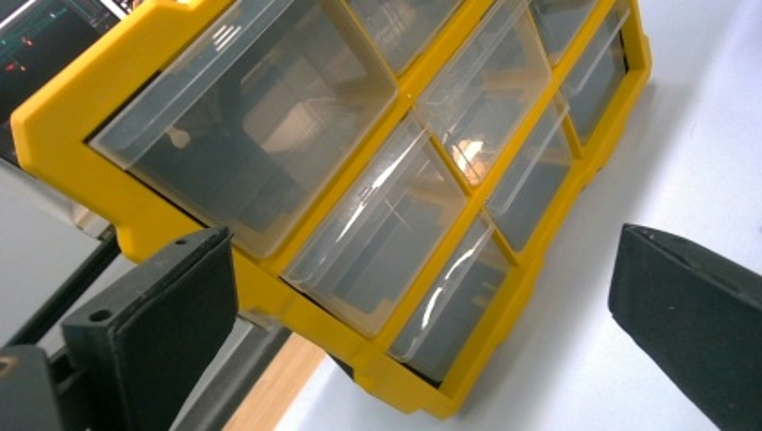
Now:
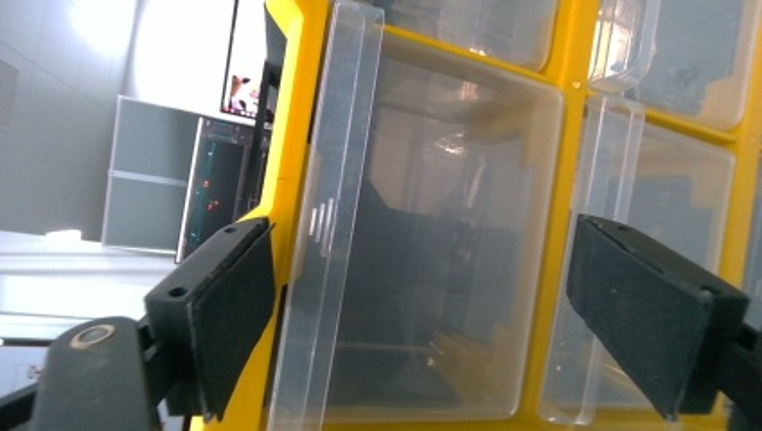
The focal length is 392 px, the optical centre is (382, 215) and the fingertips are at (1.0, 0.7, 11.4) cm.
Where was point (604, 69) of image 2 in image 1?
[427, 98]
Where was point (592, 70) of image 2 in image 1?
[421, 92]
